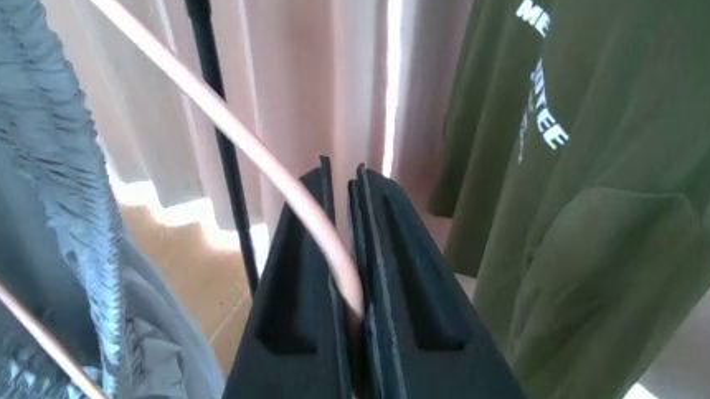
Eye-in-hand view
Prompt: Where along the depth axis is the point at (653, 195), counting from the camera in cm? Round it.
Response: 25 centimeters.

Prompt: Tell me the distance from the viewpoint to the point at (709, 144). [cm] Round it.
Response: 23 centimeters.

Prompt: Can you tell how far the point at (563, 315) is from the camera in cm? Round it.
Response: 34 centimeters.

Prompt: Give the depth of the point at (601, 84) relative to the camera. [cm] Round it.
Response: 31 centimeters.

Prompt: Report the depth value at the point at (633, 91). [cm] Round it.
Response: 28 centimeters.

Prompt: How far is the point at (689, 124) from me, looking through this camera in cm? Round it.
Response: 24 centimeters.

Prompt: Depth reading at the point at (686, 23) in cm? Round it.
Response: 24 centimeters.

Prompt: Give an estimate of the distance between the point at (689, 124) and the point at (653, 195). [cm] Round it.
Response: 4 centimeters.

